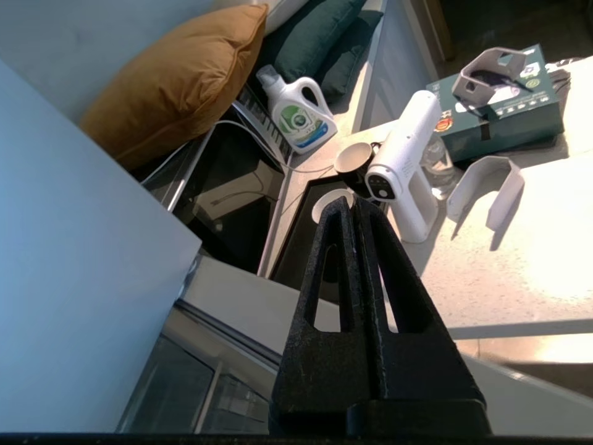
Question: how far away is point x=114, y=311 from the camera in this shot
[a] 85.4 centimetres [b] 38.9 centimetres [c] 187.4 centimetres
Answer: [b]

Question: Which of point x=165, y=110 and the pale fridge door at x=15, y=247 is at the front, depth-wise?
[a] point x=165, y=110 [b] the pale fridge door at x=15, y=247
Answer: [b]

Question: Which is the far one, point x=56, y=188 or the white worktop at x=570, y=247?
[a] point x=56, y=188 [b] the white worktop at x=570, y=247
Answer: [b]

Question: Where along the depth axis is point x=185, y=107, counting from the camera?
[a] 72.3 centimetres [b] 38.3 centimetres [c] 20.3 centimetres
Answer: [a]

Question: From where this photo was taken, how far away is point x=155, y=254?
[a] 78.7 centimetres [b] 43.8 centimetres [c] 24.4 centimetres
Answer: [b]

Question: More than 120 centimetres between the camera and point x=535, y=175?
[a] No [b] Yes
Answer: [a]

